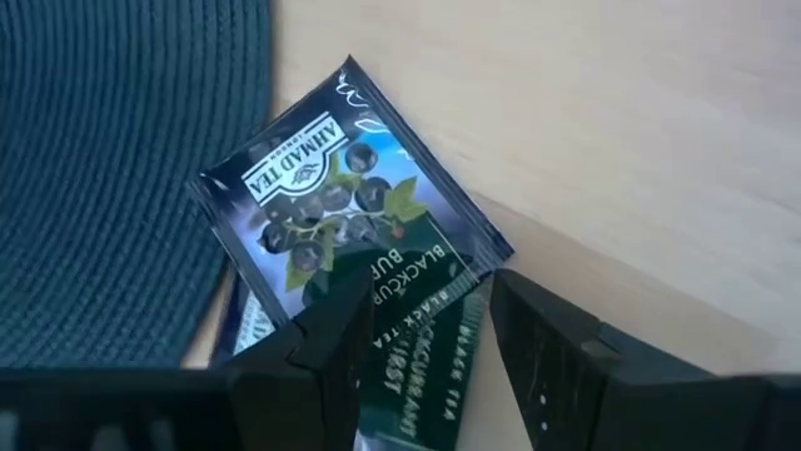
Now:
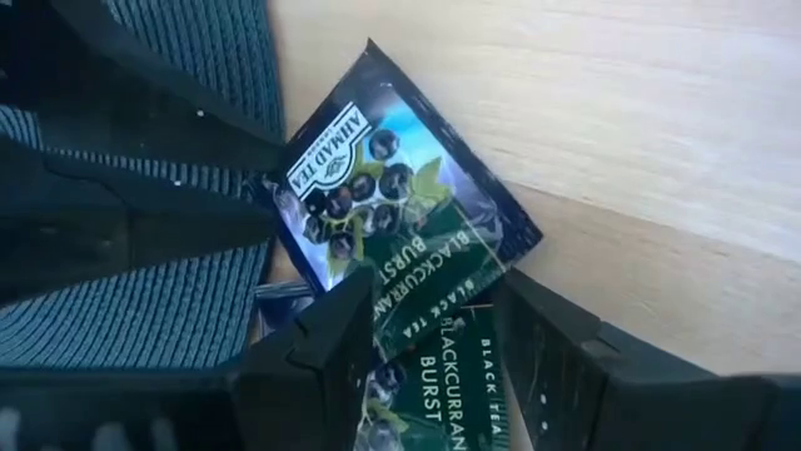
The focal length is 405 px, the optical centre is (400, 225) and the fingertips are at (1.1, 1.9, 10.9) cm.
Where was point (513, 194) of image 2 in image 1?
[485, 213]
